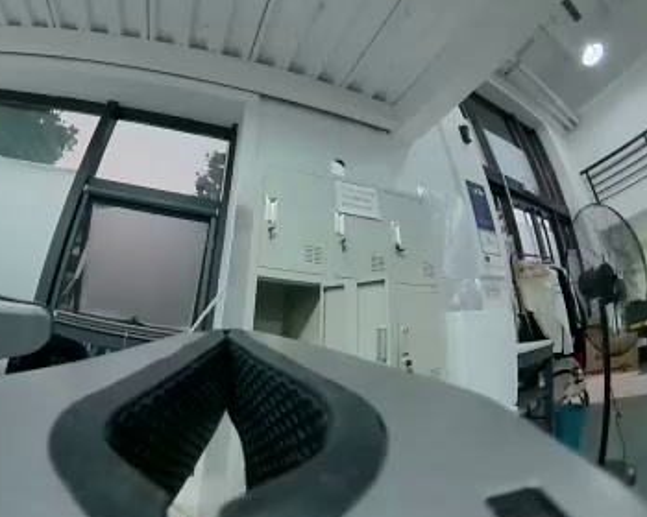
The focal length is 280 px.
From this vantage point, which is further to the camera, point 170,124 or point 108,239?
point 170,124

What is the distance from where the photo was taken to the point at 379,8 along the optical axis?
4.246 feet

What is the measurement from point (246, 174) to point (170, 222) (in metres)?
0.573

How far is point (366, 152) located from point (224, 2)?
139.2cm

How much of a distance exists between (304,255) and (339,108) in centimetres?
136.9

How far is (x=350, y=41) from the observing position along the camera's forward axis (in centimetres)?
150.8

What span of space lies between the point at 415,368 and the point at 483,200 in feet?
6.605

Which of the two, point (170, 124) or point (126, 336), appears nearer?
point (126, 336)

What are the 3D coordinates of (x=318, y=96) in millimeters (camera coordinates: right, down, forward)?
(20, -1126, 1793)

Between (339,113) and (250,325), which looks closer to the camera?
(250,325)

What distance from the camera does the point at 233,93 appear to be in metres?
1.533

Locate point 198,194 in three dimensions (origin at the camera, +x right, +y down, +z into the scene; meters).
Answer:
(-0.782, -0.391, 1.617)

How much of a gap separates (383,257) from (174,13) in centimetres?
180.3

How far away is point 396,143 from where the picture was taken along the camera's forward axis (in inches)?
85.88

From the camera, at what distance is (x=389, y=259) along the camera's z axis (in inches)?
47.64

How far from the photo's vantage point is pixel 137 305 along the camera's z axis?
1411 millimetres

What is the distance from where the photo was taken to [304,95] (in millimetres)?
1740

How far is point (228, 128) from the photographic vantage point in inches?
70.33

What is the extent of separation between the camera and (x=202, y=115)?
163.3 centimetres

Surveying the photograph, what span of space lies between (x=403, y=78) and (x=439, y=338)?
1734 mm

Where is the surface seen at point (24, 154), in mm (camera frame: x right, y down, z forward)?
(-1885, -591, 1035)
